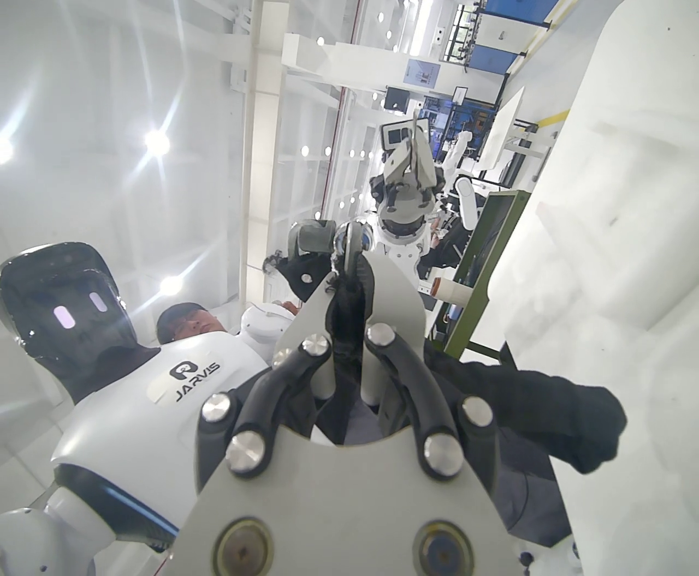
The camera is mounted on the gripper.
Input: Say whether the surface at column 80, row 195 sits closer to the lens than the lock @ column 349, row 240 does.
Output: No.
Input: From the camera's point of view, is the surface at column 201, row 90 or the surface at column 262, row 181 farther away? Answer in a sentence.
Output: The surface at column 262, row 181 is deeper.
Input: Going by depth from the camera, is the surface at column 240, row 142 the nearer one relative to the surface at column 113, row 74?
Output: No.
